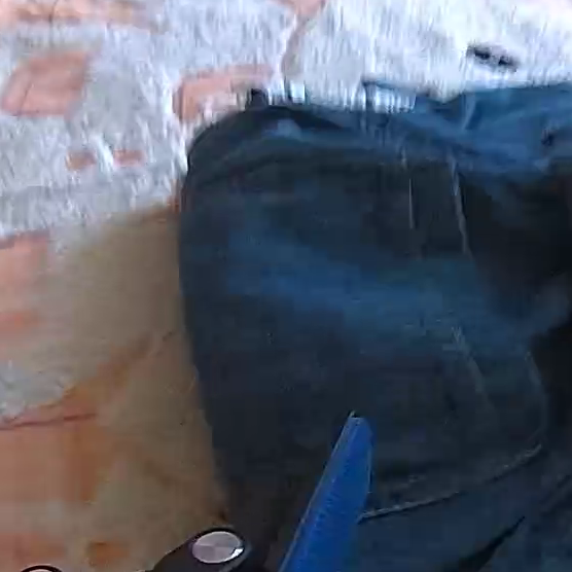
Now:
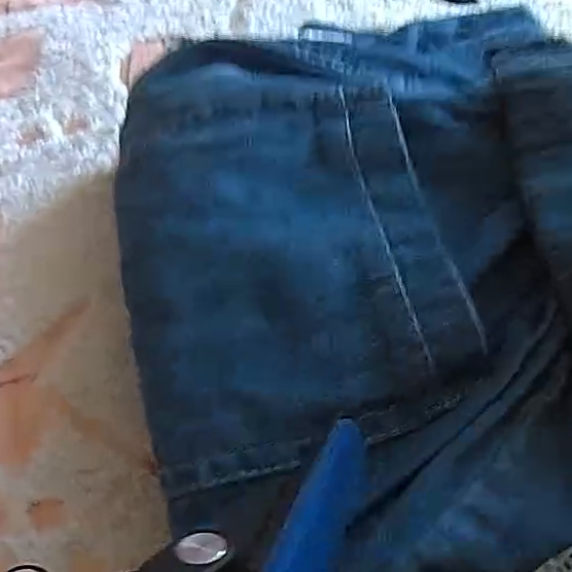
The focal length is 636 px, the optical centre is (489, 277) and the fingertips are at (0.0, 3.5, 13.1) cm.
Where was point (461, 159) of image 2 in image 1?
[516, 233]
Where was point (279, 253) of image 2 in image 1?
[341, 313]
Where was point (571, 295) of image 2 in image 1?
out of view
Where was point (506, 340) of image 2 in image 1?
out of view
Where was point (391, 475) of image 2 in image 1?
[466, 539]
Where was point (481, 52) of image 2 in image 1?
[539, 134]
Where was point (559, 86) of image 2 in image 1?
out of view
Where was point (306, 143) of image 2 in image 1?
[369, 211]
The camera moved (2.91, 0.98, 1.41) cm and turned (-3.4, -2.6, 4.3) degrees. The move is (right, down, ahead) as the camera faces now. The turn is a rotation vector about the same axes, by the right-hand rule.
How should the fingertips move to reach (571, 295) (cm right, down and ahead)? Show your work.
In image 1: out of view, so can't triangulate
Depth by eye ~ 15.5 cm
Right of the camera = (x - centre x) * depth / focal length = (571 - 489) * 15.5 / 636 = 2.0 cm
Down from the camera = (y - centre y) * depth / focal length = (295 - 277) * 15.5 / 636 = 0.4 cm
From the fingertips = (right, down, depth) - fingertips = (2.0, 0.4, 15.5) - (0.0, 3.5, 13.1) = (2.0, -3.1, 2.4) cm
Would closing now pinch that exact spot? no
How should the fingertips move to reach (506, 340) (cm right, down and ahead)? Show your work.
In image 1: out of view, so can't triangulate
Depth by eye ~ 15.2 cm
Right of the camera = (x - centre x) * depth / focal length = (506 - 489) * 15.2 / 636 = 0.4 cm
Down from the camera = (y - centre y) * depth / focal length = (340 - 277) * 15.2 / 636 = 1.5 cm
From the fingertips = (right, down, depth) - fingertips = (0.4, 1.5, 15.2) - (0.0, 3.5, 13.1) = (0.4, -2.0, 2.1) cm
Would closing now pinch that exact spot? no
